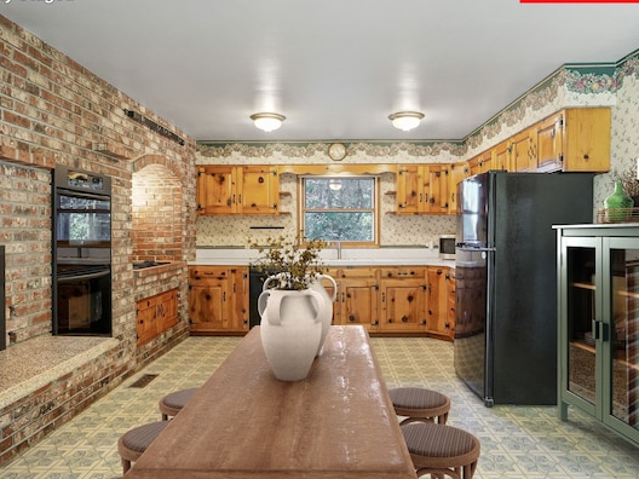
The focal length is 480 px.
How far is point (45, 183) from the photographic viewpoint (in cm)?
310

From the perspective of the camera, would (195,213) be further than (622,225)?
Yes

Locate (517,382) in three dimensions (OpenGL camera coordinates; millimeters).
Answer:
(1458, -1056, -3550)

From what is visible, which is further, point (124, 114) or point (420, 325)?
point (420, 325)

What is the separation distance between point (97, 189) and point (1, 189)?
3.26 ft

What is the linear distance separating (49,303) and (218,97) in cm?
226

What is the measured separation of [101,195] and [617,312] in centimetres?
361

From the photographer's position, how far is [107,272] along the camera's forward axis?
12.6 feet

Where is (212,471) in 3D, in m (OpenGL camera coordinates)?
(-0.23, -0.51, -1.05)

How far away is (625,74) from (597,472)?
269 centimetres

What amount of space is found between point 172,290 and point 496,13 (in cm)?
422

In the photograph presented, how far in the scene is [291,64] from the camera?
11.6ft

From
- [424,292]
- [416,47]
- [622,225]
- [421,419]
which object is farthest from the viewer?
[424,292]

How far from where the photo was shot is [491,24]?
2.86 meters

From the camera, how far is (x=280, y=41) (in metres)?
3.13

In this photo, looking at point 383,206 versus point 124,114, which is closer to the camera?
point 124,114

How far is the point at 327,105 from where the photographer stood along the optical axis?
4.67 m

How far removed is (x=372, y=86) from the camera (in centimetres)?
404

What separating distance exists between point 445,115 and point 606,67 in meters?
1.71

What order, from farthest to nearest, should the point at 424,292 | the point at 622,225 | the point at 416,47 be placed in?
1. the point at 424,292
2. the point at 416,47
3. the point at 622,225

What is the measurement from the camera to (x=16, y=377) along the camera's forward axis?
6.91ft

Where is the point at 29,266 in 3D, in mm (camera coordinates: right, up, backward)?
(-1772, -167, -2963)

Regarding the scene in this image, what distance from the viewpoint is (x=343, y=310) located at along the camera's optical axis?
5925 millimetres
